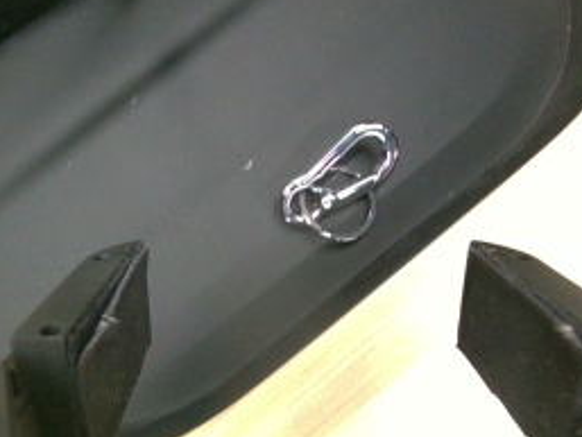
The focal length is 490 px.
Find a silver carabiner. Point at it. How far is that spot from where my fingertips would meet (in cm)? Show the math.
Where the fingertips would meet: pixel (300, 275), depth ~ 11.4 cm
Silver carabiner: pixel (306, 189), depth ~ 18.3 cm
Ahead = object depth - fingertip depth = 18.3 - 11.4 = 6.9 cm
Right of the fingertips ~ 0.8 cm
Down from the fingertips ~ -2.7 cm
Total distance = sqrt(ahead**2 + right**2 + down**2) = sqrt(6.9**2 + 0.8**2 + (-2.7)**2) = 7.5 cm
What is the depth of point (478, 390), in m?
0.186
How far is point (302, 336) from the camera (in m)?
0.180
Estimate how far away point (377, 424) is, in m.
0.181
